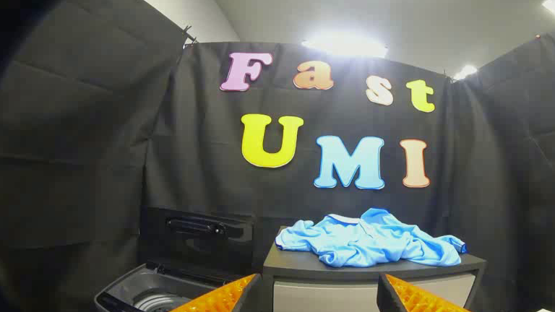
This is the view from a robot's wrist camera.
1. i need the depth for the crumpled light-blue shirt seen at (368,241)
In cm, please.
35.3 cm
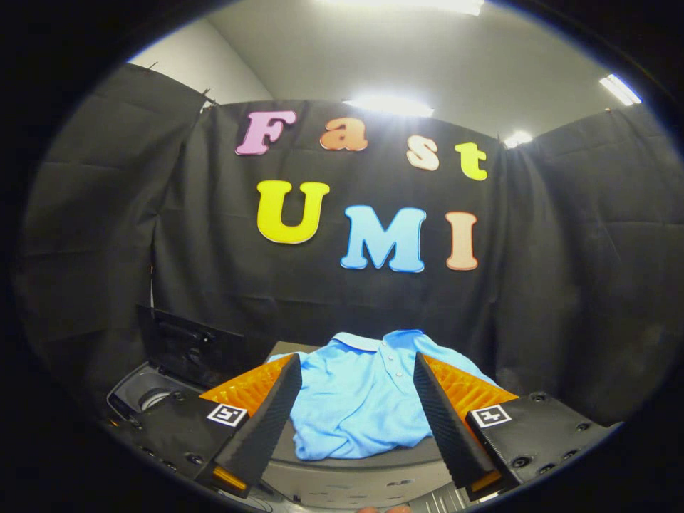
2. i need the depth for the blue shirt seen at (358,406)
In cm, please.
21.1 cm
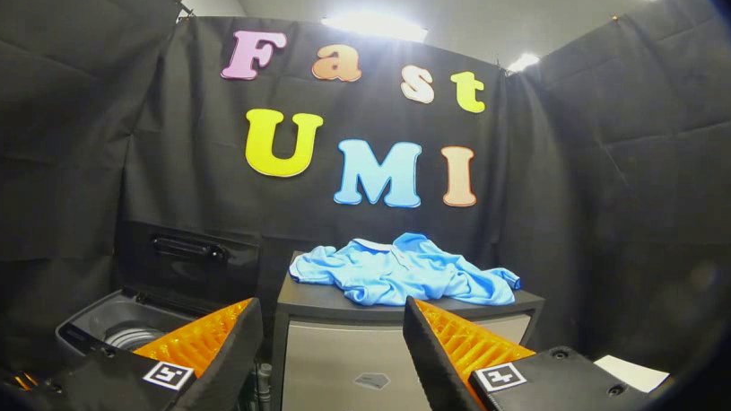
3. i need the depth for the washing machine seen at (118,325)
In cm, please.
47.2 cm
